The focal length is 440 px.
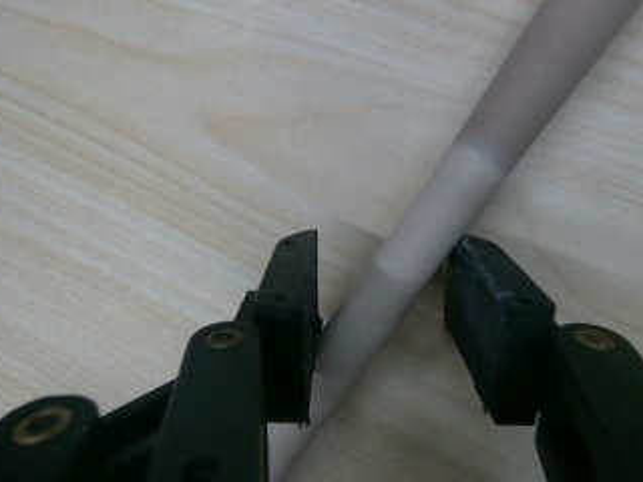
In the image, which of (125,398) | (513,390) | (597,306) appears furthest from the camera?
(125,398)

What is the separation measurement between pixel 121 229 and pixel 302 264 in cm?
7.4

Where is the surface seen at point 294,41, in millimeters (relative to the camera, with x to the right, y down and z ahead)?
(-8, -57, 126)

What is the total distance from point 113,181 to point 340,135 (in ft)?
0.226

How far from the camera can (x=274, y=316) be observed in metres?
0.070

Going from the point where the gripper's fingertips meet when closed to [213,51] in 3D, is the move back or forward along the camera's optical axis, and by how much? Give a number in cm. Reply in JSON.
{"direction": "forward", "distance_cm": 1.8}

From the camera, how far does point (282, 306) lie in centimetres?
7.0

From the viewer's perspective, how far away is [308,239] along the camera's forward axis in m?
0.092

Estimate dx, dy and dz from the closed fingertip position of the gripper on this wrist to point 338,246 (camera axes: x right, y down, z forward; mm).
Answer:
(-11, -7, 7)

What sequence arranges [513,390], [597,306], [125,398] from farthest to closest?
1. [125,398]
2. [597,306]
3. [513,390]

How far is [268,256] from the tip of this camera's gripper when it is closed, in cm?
3.2

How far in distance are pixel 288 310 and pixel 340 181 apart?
0.058 m

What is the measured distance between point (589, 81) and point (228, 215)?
104mm

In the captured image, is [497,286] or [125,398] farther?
[125,398]

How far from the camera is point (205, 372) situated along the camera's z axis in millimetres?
61

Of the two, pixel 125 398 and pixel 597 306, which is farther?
pixel 125 398

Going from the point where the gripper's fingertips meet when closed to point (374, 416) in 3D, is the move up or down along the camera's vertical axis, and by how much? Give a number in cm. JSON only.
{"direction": "down", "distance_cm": 3.8}

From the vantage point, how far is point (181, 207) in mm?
128

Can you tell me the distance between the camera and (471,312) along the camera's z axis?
0.266ft

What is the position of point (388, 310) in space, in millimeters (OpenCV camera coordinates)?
(14, 14, 88)

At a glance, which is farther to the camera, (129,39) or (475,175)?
(129,39)

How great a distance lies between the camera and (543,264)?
0.109 metres

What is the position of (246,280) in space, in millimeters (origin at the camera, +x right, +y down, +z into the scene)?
(-21, 11, 123)

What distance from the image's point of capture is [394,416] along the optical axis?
11.3cm

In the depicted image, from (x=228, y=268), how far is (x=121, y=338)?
3.8cm

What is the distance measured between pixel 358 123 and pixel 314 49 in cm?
2.6

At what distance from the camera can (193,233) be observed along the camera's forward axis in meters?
0.127
